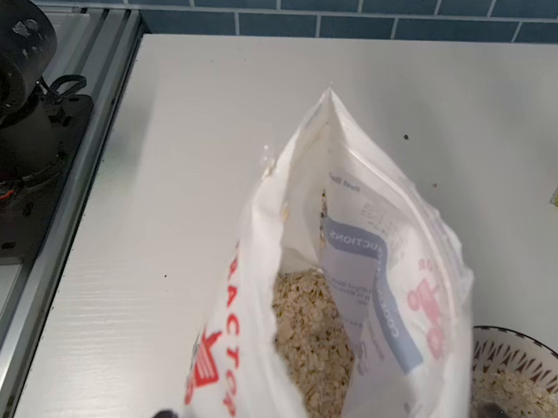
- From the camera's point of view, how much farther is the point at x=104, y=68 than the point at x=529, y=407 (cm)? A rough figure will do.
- 27 cm
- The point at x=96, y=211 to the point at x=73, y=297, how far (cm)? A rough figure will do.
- 8 cm
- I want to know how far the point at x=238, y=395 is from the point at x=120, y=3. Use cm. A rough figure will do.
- 64 cm
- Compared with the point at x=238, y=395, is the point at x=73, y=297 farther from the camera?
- Yes
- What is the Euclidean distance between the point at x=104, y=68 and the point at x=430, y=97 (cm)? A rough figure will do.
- 41 cm
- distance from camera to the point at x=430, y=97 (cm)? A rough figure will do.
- 51 cm
